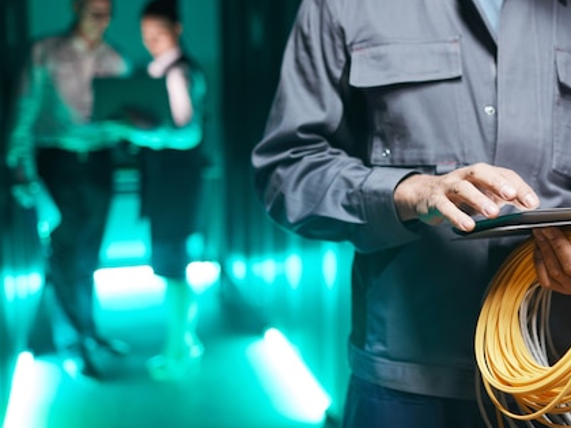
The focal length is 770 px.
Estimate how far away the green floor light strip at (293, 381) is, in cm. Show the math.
Opposite edges: (258, 340), (318, 423)
Physical size ≈ 36.0 cm
Size in the image = √((318 - 258)² + (423 - 340)²) = 102 px
Distance from the camera = focal length · physical size / size in the image = 770 · 36.0 / 102 = 271.8 cm
